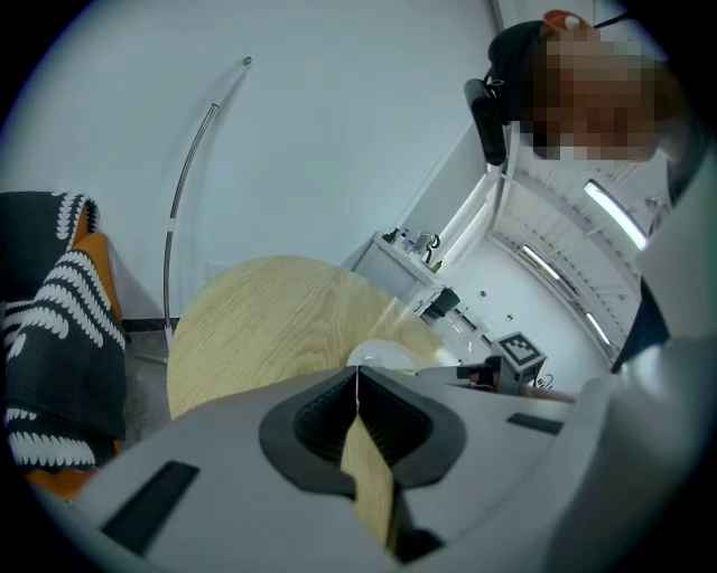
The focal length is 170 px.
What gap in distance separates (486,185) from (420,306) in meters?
2.429

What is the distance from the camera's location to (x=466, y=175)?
1.624 meters

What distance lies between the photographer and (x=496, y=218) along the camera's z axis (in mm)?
3429

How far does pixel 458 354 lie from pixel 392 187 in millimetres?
2818

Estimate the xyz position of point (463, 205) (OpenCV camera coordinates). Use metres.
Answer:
(1.603, -1.232, 2.193)

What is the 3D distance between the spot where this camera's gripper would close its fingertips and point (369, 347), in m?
0.178

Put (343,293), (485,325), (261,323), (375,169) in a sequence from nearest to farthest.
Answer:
1. (261,323)
2. (343,293)
3. (375,169)
4. (485,325)

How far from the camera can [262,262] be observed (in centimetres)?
32.2

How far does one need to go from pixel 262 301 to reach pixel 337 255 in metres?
0.832

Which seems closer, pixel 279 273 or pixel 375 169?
pixel 279 273

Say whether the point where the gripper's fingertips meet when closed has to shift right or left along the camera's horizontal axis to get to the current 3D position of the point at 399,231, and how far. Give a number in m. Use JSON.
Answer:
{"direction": "right", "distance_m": 0.277}

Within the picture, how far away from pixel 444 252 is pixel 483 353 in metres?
2.684

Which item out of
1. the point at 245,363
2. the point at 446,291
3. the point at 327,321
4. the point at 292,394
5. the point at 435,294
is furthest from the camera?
the point at 446,291

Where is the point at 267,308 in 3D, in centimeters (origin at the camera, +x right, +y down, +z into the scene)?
(-13.6, 3.4, 23.5)

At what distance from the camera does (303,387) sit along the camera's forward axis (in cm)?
7.5

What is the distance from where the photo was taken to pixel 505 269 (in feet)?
13.023

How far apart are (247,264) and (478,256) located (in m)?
5.691

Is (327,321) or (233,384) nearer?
(233,384)

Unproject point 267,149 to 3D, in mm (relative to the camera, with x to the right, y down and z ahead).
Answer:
(-304, -458, 434)

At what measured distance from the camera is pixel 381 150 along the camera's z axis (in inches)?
27.14

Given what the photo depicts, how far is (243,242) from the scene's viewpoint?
61.0cm

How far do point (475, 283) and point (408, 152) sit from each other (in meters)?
4.999

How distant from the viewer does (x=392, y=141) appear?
0.682 meters

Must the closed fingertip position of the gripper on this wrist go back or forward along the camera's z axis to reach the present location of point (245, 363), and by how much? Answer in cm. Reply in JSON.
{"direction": "forward", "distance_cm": 4.4}

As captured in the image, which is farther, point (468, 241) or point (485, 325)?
point (485, 325)

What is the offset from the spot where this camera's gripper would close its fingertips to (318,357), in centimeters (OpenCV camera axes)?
(-6.1, 4.4, 10.6)

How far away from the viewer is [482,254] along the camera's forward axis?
14.266 ft
